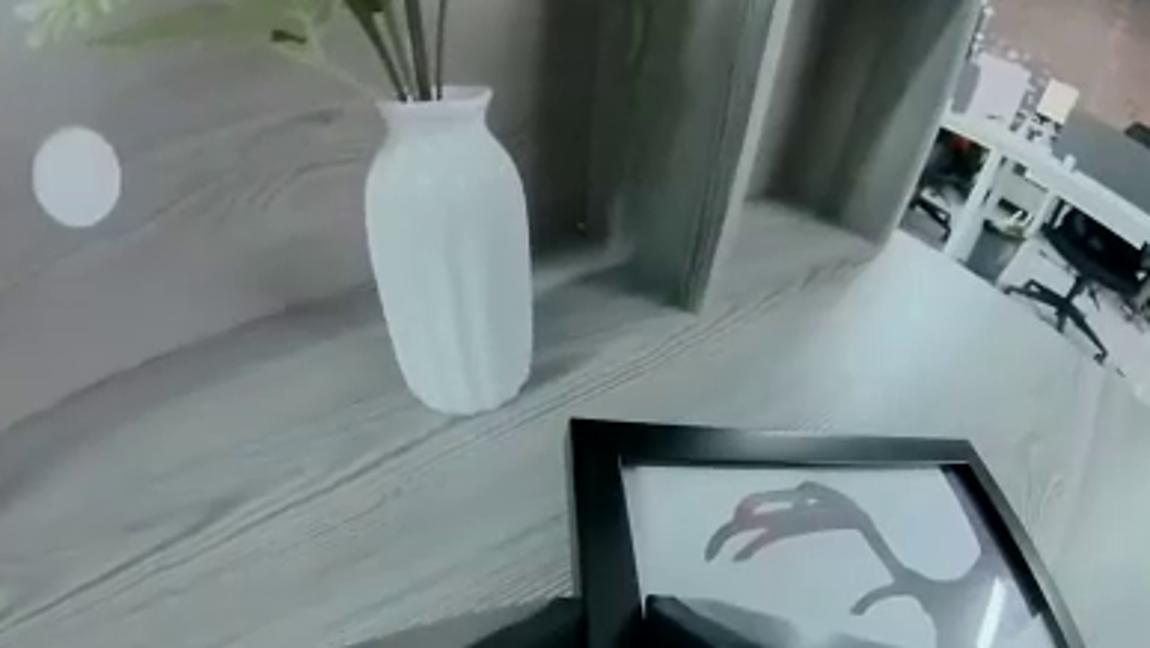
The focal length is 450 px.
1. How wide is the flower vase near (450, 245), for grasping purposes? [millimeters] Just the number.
56
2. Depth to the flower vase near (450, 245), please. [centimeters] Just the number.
14.2
